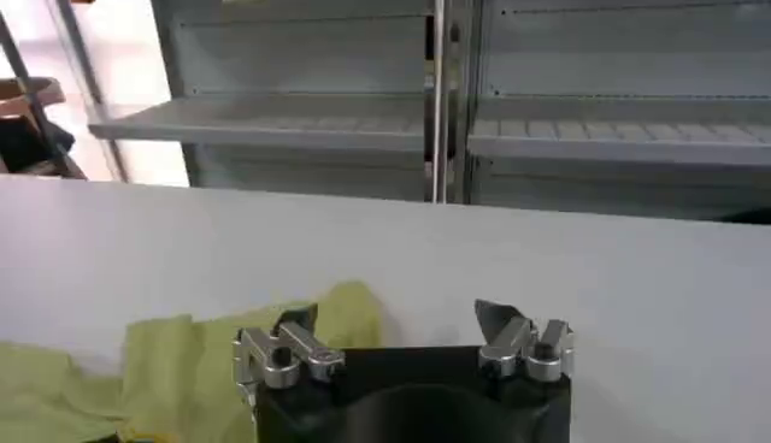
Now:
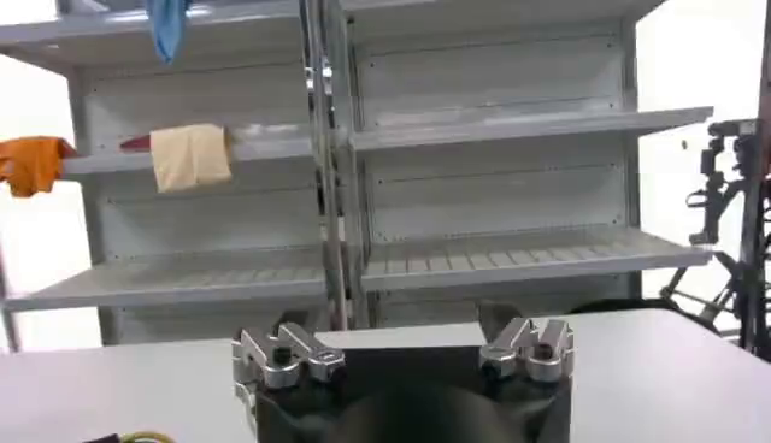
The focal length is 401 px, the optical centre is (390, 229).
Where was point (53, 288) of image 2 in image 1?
[134, 118]
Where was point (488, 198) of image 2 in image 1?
[654, 44]
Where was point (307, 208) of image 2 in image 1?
[411, 46]
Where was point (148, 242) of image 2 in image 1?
[227, 76]
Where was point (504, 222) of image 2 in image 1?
[668, 82]
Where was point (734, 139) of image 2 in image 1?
out of view
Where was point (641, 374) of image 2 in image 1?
out of view
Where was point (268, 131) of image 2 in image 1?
out of view
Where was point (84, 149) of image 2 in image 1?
out of view
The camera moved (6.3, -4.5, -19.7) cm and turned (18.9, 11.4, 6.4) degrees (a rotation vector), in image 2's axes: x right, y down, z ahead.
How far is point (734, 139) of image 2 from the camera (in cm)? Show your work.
Match in image 1: out of view, so can't triangulate
Depth by eye: about 120.1 cm
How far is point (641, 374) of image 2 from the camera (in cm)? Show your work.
Match in image 1: out of view, so can't triangulate
Depth by eye: about 42.6 cm
